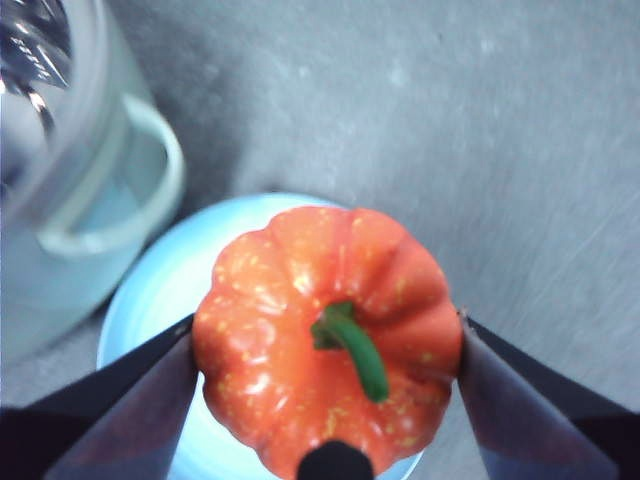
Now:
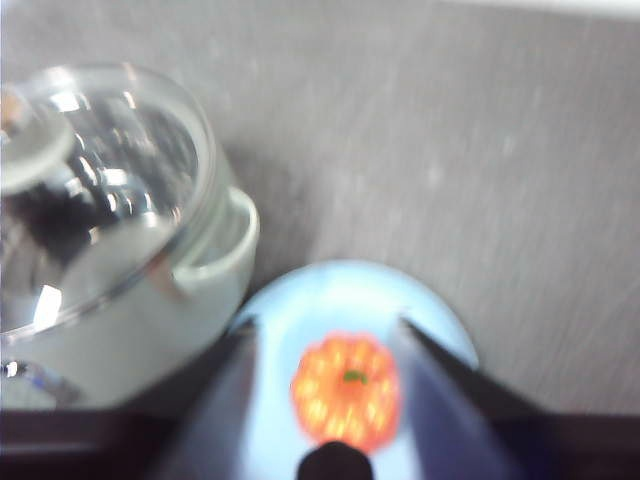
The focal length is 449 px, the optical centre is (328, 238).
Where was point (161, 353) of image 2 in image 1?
[32, 330]
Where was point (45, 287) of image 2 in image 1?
out of view
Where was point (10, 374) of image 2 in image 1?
out of view
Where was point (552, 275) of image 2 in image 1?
[517, 218]
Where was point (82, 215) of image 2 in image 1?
out of view
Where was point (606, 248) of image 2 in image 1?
[574, 189]
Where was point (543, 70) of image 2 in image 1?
out of view
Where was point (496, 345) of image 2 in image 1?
[453, 298]
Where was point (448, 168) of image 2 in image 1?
[414, 68]
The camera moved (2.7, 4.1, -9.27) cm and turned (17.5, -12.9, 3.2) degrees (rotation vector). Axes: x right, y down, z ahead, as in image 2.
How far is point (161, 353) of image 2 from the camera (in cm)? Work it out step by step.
Match in image 1: (32, 330)
Lens distortion: small
Without the rotation = (32, 330) rotated by (-17.5, 12.9, -3.2) degrees = (145, 481)
Parallax in y = 481 - 353 = 128 px
Pixels from centre = 481 - 238 = 243 px
Depth = (focal length * move down - pixels from centre * move ahead) / parallax = (449 * 4.1 - 243 * (-9.27)) / 128 = (1840.9 - (-2252.61)) / 128 = 4093.51 / 128 = 32.0 cm
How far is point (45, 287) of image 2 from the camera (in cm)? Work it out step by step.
Match in image 1: out of view, so can't triangulate
Depth ≈ 39.9 cm
